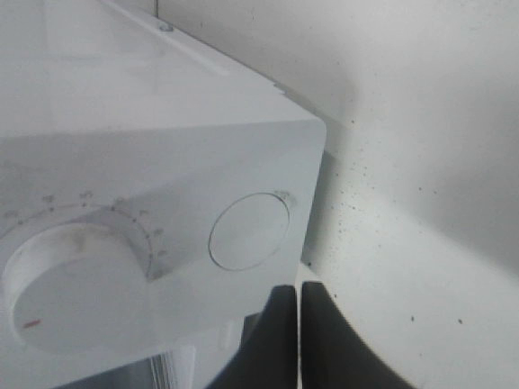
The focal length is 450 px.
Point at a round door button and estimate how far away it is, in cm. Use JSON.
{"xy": [249, 230], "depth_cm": 16.7}
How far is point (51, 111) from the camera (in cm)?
12.9
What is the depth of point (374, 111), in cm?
16.7
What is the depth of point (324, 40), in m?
0.18
